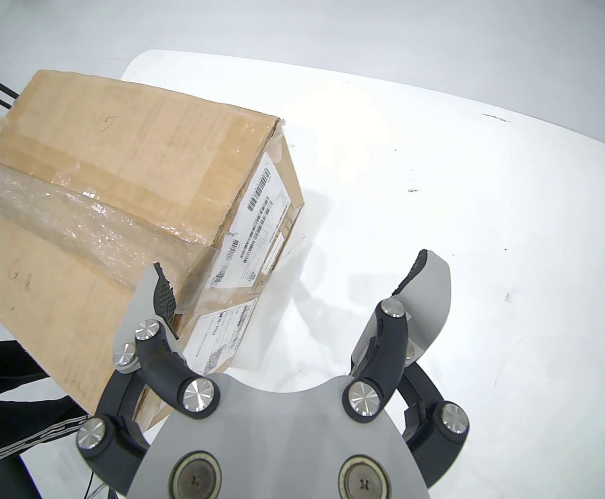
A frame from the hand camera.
In this photo, of the spot at [271, 141] and the spot at [77, 125], the one closer to the camera is the spot at [271, 141].
Out of the spot at [521, 99] and the spot at [410, 96], closest to the camera is the spot at [410, 96].
Comparing the spot at [461, 279] with the spot at [315, 73], the object at greater depth is the spot at [315, 73].
The vector from the spot at [461, 279] to the spot at [521, 99] has a length of 121.4 cm.
The distance from the camera to the spot at [257, 192] is 16.7 cm.
